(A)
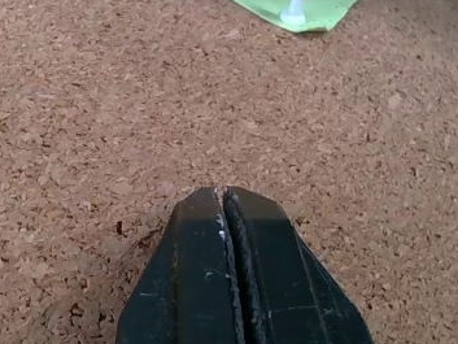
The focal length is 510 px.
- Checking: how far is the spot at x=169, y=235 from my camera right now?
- 8.9 cm.
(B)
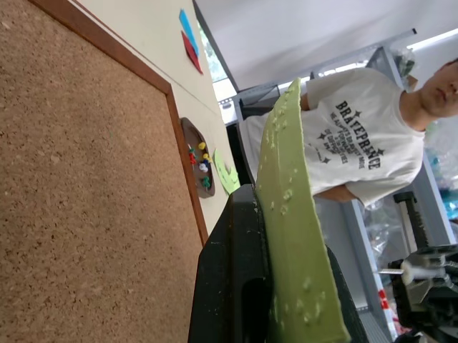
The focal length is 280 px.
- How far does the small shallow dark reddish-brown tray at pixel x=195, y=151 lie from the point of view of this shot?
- 35.3 cm.
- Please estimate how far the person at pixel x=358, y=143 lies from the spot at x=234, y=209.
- 93.4 cm.
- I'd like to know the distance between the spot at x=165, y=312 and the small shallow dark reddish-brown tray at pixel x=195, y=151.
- 20.5 cm.
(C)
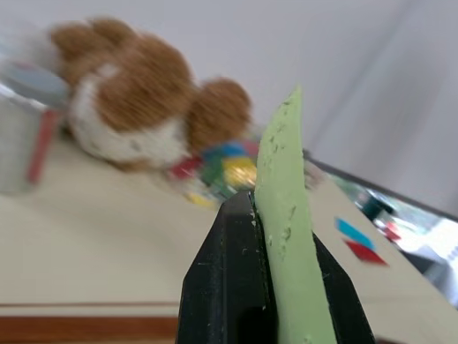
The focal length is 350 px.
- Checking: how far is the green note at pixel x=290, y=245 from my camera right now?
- 6.3 cm.
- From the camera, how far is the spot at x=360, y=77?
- 83.7 cm.
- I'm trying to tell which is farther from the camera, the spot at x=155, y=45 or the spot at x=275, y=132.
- The spot at x=155, y=45.
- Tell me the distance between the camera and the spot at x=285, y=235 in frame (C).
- 6.5 cm.
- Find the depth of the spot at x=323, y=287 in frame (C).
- 5.6 cm.
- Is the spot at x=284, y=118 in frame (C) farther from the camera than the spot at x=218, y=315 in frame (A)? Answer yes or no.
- Yes.
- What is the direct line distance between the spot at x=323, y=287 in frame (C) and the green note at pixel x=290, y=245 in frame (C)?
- 1.0 cm.
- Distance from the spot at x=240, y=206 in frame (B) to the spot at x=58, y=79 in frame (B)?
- 13.0 cm.
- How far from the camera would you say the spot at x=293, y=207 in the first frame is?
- 11.7 cm.
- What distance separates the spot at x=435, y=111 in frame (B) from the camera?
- 83.0 cm.
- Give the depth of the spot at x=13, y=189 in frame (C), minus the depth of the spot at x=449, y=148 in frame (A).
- 14.9 cm.
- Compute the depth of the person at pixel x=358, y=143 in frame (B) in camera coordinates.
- 90.4 cm.
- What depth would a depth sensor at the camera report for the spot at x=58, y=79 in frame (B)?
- 14.5 cm.
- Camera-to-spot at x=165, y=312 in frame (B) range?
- 18.7 cm.
